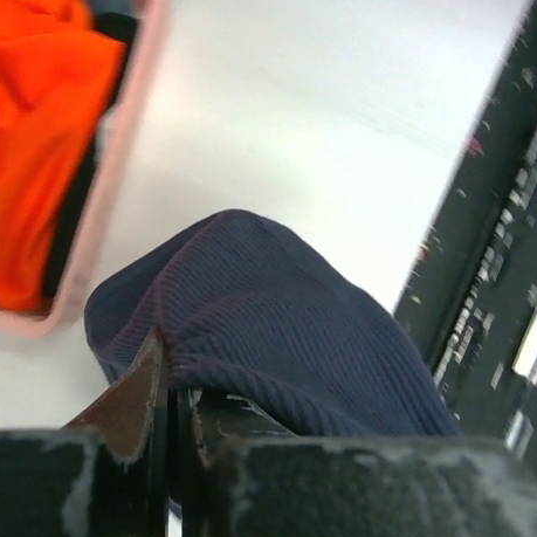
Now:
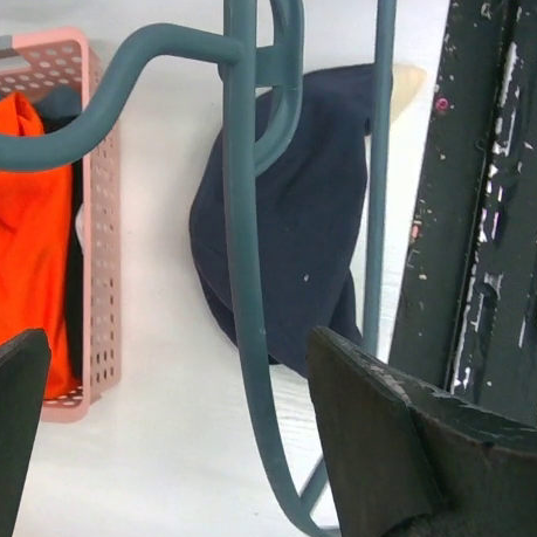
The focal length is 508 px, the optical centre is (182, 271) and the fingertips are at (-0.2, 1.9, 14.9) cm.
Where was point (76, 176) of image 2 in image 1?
[122, 74]
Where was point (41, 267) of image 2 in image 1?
[50, 154]
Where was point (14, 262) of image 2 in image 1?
[20, 139]
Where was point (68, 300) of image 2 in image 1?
[66, 203]
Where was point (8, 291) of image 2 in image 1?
[3, 167]
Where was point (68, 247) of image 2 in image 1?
[85, 146]
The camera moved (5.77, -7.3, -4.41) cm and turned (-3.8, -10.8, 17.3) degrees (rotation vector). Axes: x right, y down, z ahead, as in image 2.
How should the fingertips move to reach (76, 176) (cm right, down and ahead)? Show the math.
Match in image 1: (122, 74)
Lens distortion: small
With the camera's turn undone = (122, 74) rotated by (3.8, 10.8, -17.3) degrees = (155, 51)
Parallax in y = 51 - 176 = -125 px
Pixels from centre = 51 - 271 = -220 px
Depth = (focal length * move down - pixels from centre * move ahead) / parallax = (508 * (-7.3) - (-220) * (-4.41)) / (-125) = (-3708.4 - 970.2) / (-125) = -4678.6 / (-125) = 37.4 cm
Right of the camera = (x - centre x) * depth / focal length = (76 - 182) * 37.4 / 508 = -7.8 cm
Down from the camera = (y - centre y) * depth / focal length = (176 - 271) * 37.4 / 508 = -7.0 cm
Offset = (right, down, depth) - fingertips = (-7.8, -7.0, 37.4) - (-0.2, 1.9, 14.9) = (-7.6, -8.9, 22.5) cm
Between the fingers? no
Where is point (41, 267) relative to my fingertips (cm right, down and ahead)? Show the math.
Match in image 1: (50, 154)
Lens distortion: small
With the camera's turn undone = (50, 154) rotated by (3.8, 10.8, -17.3) degrees = (113, 153)
Parallax in y = 153 - 267 = -114 px
Pixels from centre = 153 - 271 = -118 px
Depth = (focal length * move down - pixels from centre * move ahead) / parallax = (508 * (-7.3) - (-118) * (-4.41)) / (-114) = (-3708.4 - 520.38) / (-114) = -4228.78 / (-114) = 37.1 cm
Right of the camera = (x - centre x) * depth / focal length = (41 - 182) * 37.1 / 508 = -10.3 cm
Down from the camera = (y - centre y) * depth / focal length = (267 - 271) * 37.1 / 508 = -0.3 cm
Offset = (right, down, depth) - fingertips = (-10.3, -0.3, 37.1) - (-0.2, 1.9, 14.9) = (-10.1, -2.2, 22.2) cm
Between the fingers? no
